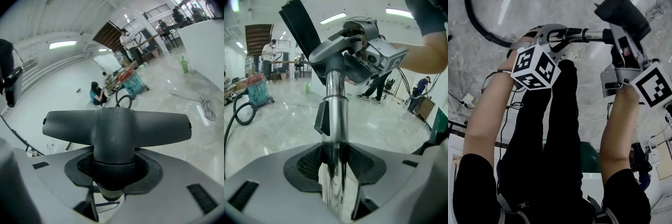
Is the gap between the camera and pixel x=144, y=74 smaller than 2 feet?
No.

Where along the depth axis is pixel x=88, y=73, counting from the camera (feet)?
10.1 feet.

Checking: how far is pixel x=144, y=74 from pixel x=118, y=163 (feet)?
6.1 feet.

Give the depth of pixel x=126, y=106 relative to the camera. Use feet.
3.4 feet.

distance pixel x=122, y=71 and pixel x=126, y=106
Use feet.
8.0 feet.

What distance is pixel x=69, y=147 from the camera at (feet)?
6.1 feet.

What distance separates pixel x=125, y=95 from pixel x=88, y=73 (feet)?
10.2 feet.

